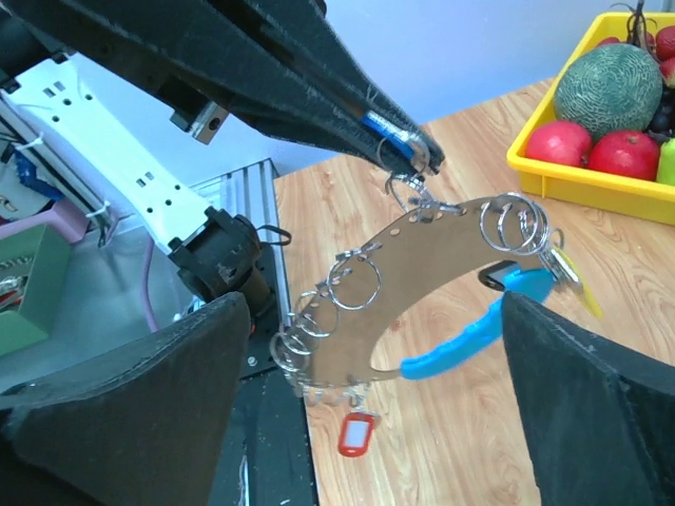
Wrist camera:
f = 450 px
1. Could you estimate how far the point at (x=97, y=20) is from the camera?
11.6 cm.
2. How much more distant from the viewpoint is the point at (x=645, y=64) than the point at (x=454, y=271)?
30.1 cm.
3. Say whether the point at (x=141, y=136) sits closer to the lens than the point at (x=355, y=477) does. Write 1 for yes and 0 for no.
0
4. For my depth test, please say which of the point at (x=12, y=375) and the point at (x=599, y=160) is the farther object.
The point at (x=12, y=375).
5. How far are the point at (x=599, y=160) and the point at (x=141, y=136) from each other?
65.0 cm.
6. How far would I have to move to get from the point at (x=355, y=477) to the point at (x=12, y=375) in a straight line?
50.5 cm.
